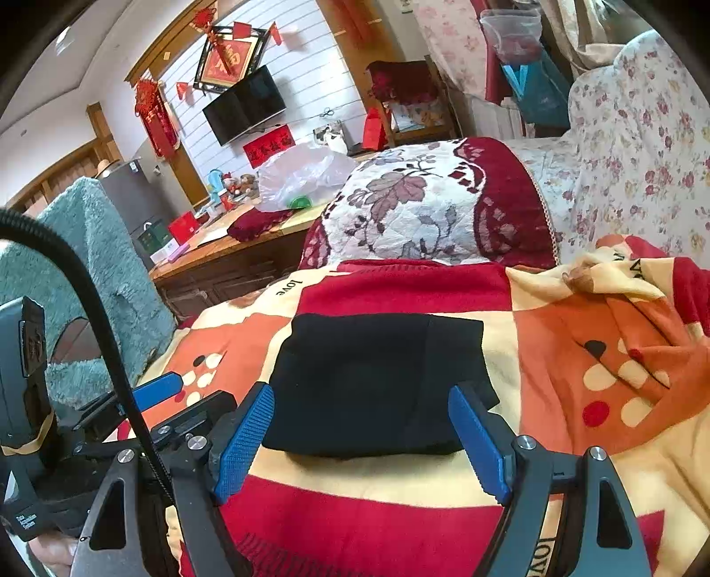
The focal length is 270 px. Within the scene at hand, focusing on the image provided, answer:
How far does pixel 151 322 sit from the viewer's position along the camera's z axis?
48.0 centimetres

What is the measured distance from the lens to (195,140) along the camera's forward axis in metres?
1.849

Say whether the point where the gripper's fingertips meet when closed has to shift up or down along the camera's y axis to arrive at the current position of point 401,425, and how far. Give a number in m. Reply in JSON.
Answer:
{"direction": "down", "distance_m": 0.053}

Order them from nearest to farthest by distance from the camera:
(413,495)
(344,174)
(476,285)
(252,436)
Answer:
(252,436)
(413,495)
(476,285)
(344,174)

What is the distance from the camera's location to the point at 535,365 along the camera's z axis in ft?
0.806

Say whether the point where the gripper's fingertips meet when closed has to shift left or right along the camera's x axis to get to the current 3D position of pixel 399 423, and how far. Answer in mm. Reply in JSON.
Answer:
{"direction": "right", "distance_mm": 33}

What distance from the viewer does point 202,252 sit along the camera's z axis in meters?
1.030

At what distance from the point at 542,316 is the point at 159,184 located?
11.264ft

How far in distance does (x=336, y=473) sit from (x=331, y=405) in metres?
0.071

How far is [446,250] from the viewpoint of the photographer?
45.2cm

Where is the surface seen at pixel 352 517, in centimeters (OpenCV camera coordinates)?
(-0.4, 18.0, 19.4)

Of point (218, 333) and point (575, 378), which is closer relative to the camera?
point (575, 378)

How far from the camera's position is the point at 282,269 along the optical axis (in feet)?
3.088

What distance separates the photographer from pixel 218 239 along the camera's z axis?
1.068 metres

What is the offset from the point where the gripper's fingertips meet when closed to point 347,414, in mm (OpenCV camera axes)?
(-10, 50, 98)

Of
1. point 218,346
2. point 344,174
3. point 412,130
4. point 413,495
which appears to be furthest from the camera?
point 412,130

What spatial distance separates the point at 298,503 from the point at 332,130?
83.41 inches

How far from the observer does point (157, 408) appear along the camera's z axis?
0.384 metres

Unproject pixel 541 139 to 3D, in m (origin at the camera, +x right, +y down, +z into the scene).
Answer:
(0.547, -0.521, 0.548)

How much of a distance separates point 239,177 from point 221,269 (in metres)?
1.617

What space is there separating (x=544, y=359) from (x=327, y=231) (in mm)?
474

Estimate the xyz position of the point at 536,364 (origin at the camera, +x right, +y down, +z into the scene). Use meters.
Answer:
(0.193, 0.054, 0.246)

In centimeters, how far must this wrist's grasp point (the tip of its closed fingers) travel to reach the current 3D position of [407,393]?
11.0

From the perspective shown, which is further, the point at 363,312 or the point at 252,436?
the point at 363,312

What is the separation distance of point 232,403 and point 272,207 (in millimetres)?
841

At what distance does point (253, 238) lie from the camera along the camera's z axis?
849 mm

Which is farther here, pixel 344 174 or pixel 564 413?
pixel 344 174
